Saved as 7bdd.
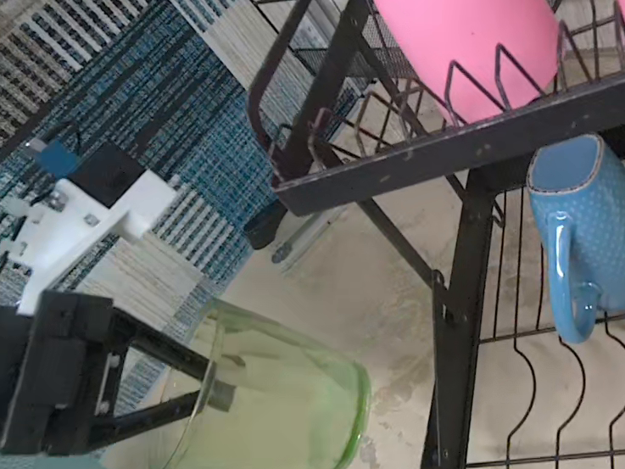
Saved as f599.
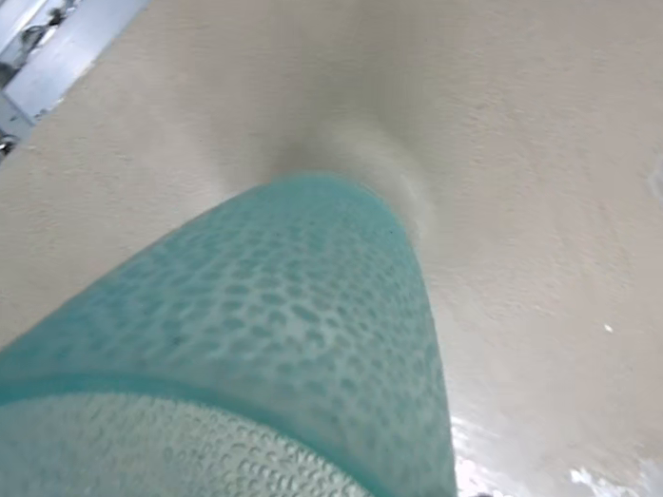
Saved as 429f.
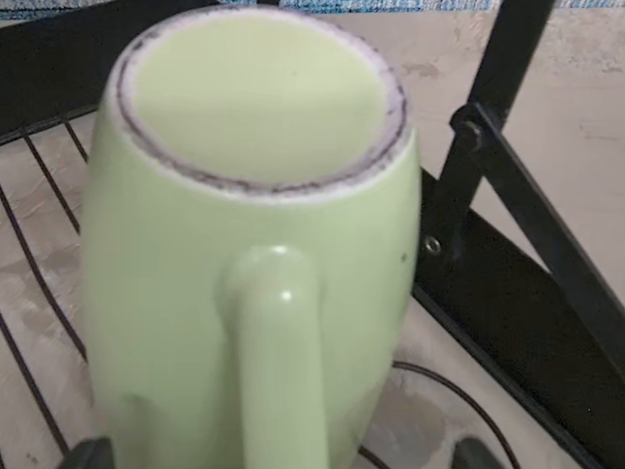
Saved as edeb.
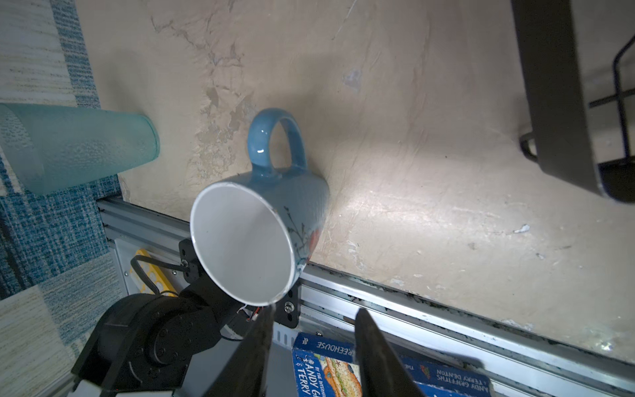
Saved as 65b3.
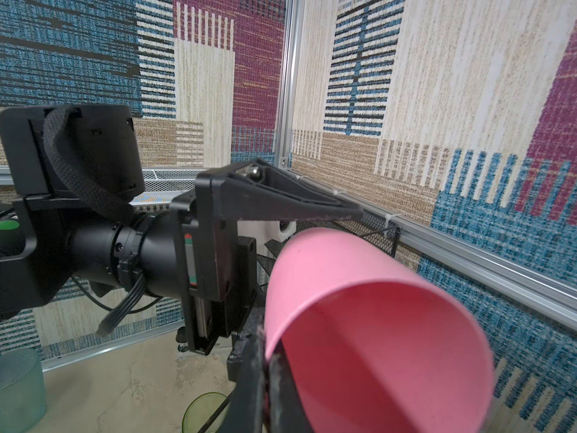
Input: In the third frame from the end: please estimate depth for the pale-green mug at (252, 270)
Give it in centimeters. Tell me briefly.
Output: It's about 8.8 cm away.
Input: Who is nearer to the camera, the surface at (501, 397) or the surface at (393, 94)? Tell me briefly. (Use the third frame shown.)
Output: The surface at (393, 94) is nearer the lens.
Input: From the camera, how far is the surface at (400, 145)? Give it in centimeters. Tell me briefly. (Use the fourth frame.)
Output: Approximately 18.8 cm.
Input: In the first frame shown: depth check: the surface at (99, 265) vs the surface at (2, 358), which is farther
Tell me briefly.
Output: That's the surface at (99, 265).
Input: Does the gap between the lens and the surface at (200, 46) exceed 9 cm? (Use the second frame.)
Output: Yes.
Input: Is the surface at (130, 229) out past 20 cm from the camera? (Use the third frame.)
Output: No.
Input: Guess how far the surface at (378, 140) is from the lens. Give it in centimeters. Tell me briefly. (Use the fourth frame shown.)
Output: Roughly 19.4 cm from the viewpoint.
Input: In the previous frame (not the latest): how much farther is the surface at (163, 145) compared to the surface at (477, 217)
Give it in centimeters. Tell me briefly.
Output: About 11.6 cm further away.
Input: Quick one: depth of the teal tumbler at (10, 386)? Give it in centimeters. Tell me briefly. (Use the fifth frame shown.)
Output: Its depth is about 34.2 cm.
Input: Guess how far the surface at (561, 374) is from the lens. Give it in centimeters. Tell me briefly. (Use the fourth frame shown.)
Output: Depth: 19.6 cm.
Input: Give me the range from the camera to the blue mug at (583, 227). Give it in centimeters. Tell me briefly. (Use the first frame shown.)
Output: Approximately 32.9 cm.
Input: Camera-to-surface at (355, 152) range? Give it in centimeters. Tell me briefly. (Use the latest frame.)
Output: That's 52.2 cm.
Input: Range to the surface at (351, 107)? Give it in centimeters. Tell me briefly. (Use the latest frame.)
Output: Depth: 51.3 cm.
